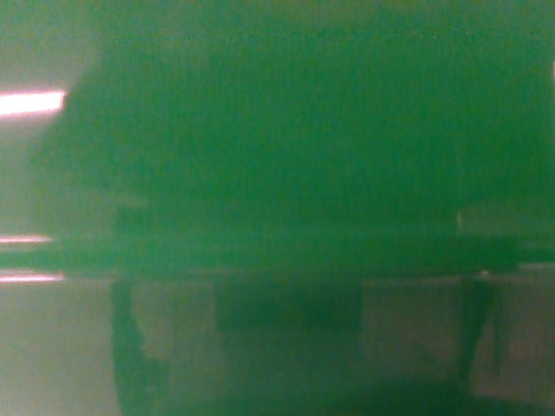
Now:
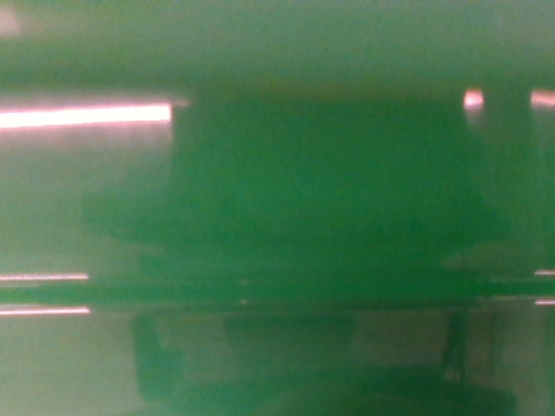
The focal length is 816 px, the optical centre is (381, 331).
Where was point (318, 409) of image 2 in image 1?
[320, 396]
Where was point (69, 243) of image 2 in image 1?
[28, 200]
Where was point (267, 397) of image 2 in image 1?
[261, 382]
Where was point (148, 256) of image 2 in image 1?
[121, 216]
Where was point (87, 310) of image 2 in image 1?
[51, 279]
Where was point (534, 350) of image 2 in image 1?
out of view
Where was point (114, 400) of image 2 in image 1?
[83, 384]
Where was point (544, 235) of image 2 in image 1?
out of view
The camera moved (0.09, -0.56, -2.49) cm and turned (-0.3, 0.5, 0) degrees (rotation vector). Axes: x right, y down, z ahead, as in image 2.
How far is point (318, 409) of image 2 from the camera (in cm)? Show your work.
Match in image 1: (320, 396)
Lens distortion: small
Without the rotation = (320, 396) rotated by (0.3, -0.5, 0) degrees = (313, 392)
Shift in y = 392 − 409 = -17 px
Pixels from centre = 392 − 331 = 61 px
Depth = (focal length × move down − pixels from centre × move ahead) ÷ shift = (816 × (-0.56) − 61 × (-2.49)) ÷ (-17) = (-456.96 − (-151.89)) ÷ (-17) = -305.07 ÷ (-17) = 17.9 cm
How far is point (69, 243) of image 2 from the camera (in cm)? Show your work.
Match in image 1: (28, 200)
Lens distortion: small
Without the rotation = (28, 200) rotated by (0.3, -0.5, 0) degrees = (19, 195)
Shift in x = 19 − 69 = -50 px
Pixels from centre = 19 − 381 = -362 px
Depth = (focal length × move right − pixels from centre × move ahead) ÷ shift = (816 × 0.09 − (-362) × (-2.49)) ÷ (-50) = (73.44 − 901.38) ÷ (-50) = -827.94 ÷ (-50) = 16.6 cm
